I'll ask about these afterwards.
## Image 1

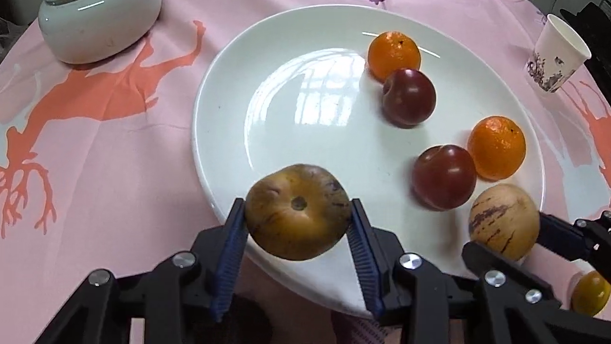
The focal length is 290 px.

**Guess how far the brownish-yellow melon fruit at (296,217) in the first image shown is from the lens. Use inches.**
3.9 inches

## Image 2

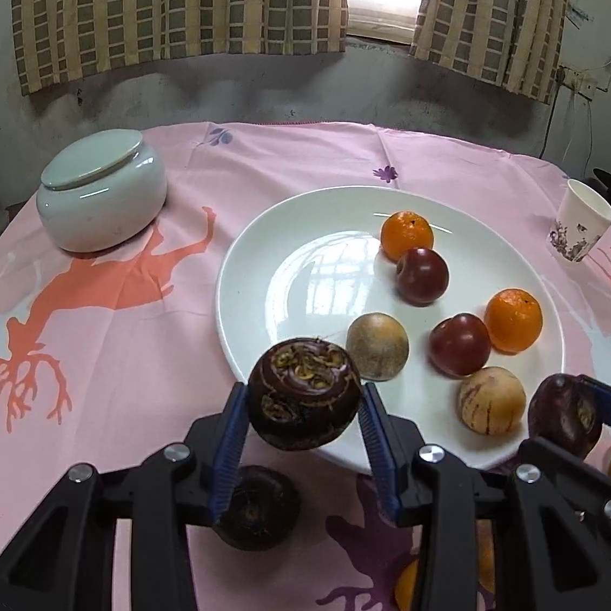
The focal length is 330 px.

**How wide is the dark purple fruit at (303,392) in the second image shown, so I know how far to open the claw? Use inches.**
1.5 inches

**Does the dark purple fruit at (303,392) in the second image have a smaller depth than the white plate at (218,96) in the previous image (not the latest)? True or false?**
True

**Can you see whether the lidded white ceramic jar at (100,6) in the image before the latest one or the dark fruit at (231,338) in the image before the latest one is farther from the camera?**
The lidded white ceramic jar

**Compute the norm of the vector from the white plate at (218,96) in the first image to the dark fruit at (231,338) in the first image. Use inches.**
5.6 inches

